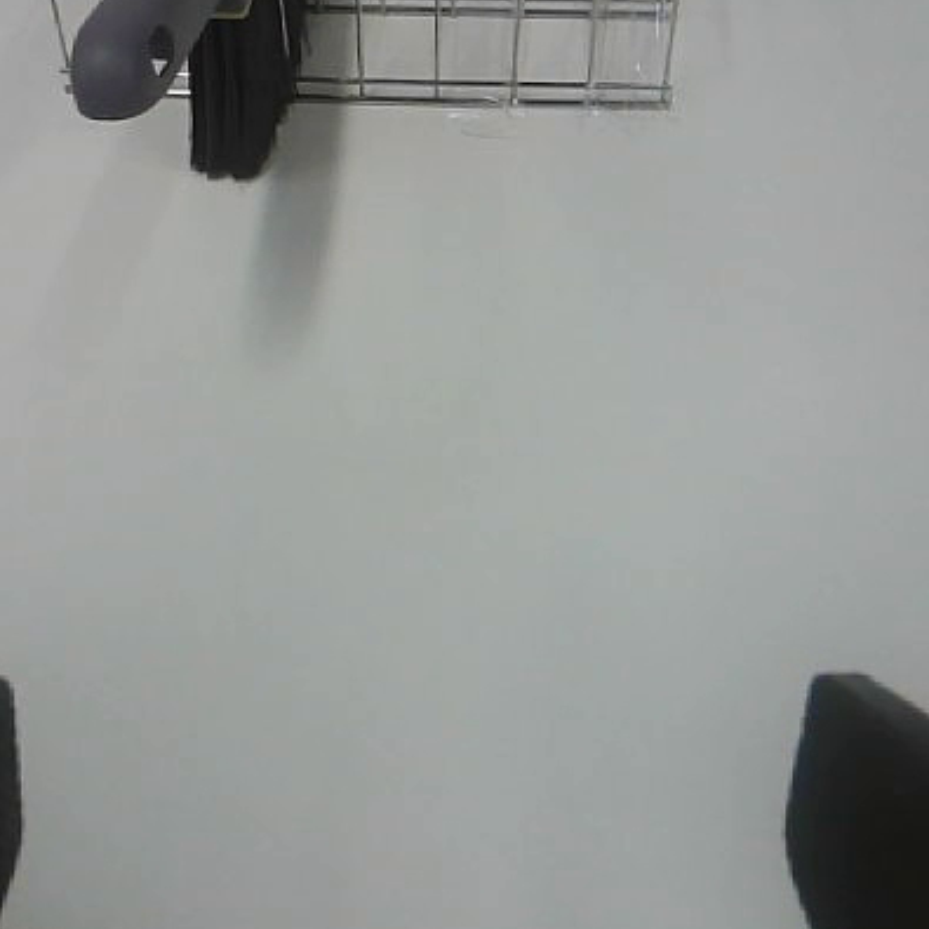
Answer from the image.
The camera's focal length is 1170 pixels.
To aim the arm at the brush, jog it seven centimetres left and seven centimetres up.
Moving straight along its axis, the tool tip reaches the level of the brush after thirty-six centimetres.
